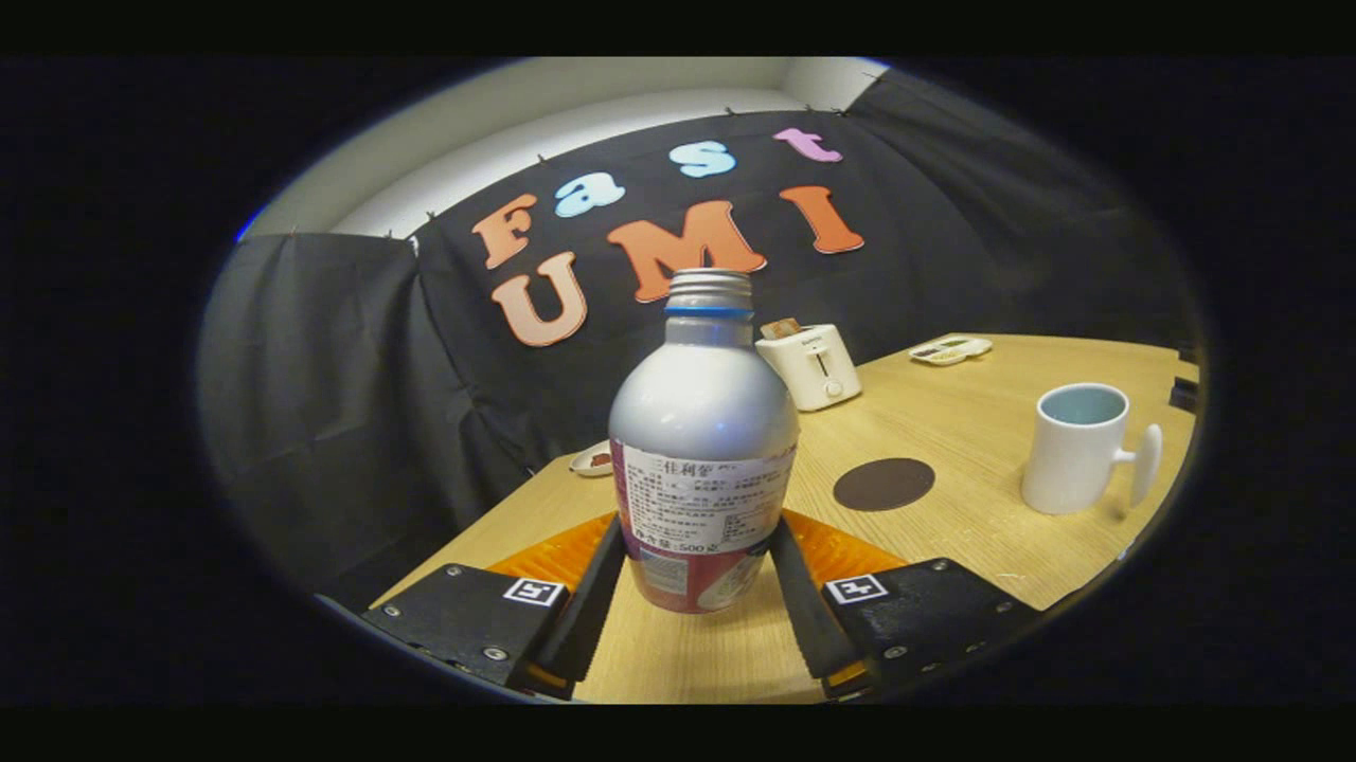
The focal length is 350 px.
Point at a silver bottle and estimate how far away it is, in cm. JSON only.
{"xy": [703, 427], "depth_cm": 9.1}
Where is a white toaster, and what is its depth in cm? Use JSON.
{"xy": [807, 358], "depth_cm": 54.6}
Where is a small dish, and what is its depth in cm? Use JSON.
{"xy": [595, 464], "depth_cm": 62.7}
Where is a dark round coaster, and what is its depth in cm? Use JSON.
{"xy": [882, 485], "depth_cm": 27.0}
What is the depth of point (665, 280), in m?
0.851
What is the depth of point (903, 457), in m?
0.296
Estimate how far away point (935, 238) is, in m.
0.721
